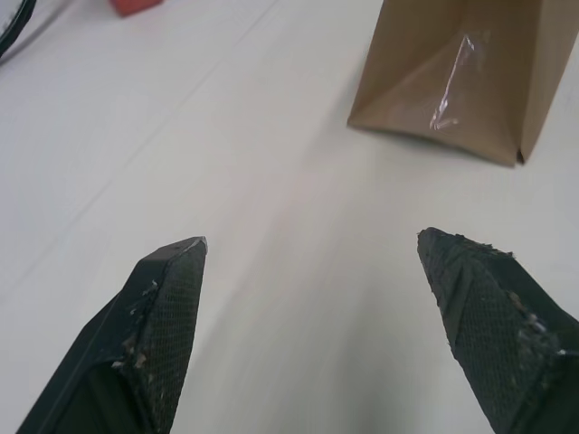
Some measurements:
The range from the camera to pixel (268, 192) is 9 in.
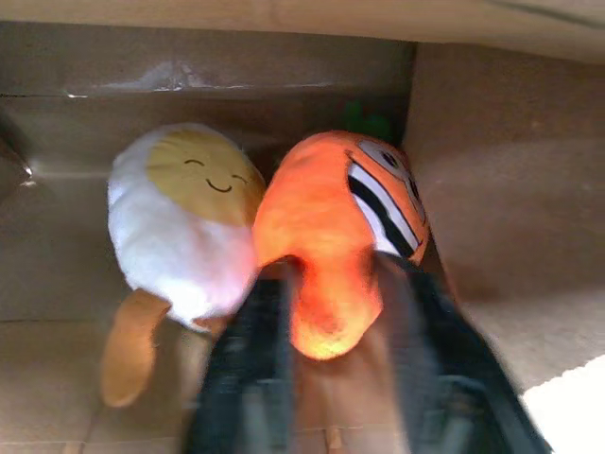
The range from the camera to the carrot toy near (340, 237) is 5 in.
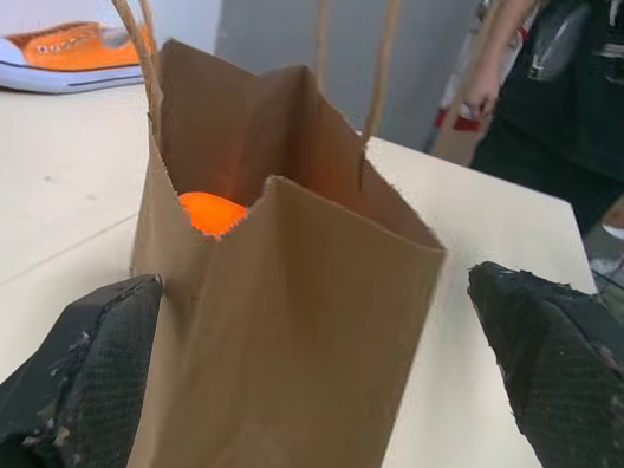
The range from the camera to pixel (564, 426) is 3 in.
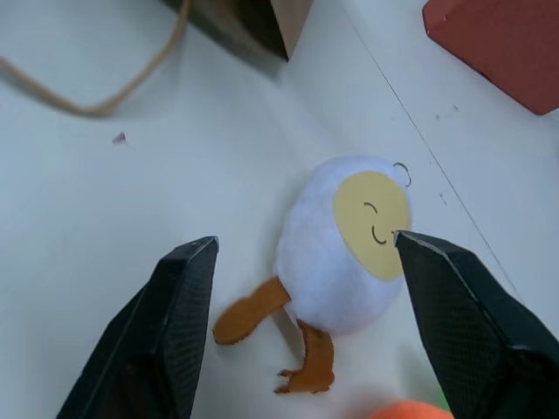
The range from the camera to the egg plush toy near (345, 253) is 5 in.
